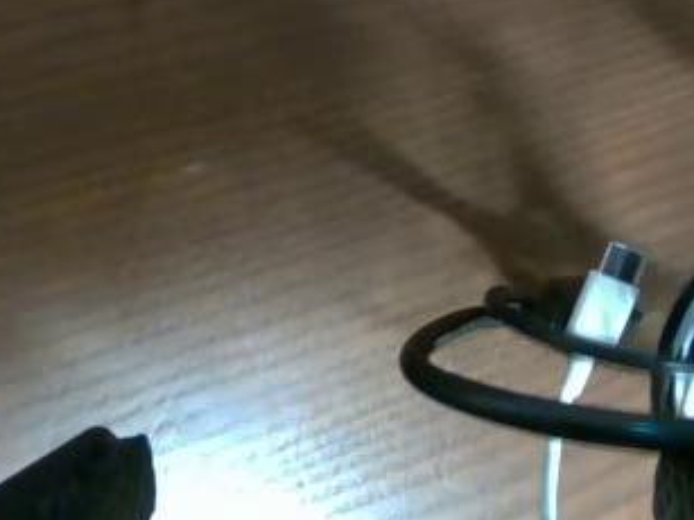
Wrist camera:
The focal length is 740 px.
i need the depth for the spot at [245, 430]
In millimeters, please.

About 164 millimetres

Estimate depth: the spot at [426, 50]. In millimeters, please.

About 167 millimetres

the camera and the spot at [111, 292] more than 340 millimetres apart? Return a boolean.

False

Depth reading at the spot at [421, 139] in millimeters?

About 169 millimetres

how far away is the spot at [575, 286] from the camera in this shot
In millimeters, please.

About 184 millimetres

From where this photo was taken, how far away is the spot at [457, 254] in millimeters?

About 174 millimetres

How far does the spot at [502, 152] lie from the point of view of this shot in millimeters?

About 175 millimetres

